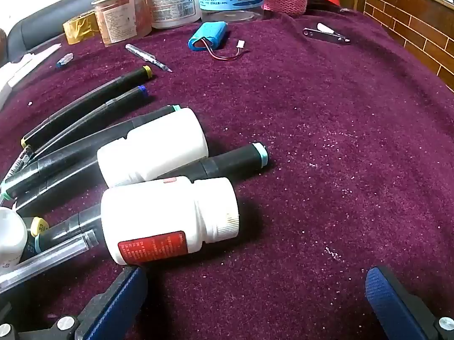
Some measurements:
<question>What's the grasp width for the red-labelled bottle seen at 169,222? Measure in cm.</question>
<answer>3.3</answer>
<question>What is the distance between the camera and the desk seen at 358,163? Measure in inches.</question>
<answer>6.1</answer>
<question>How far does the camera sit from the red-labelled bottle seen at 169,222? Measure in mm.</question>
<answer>95</answer>
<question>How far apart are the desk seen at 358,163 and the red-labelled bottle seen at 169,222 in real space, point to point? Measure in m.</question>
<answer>0.119</answer>
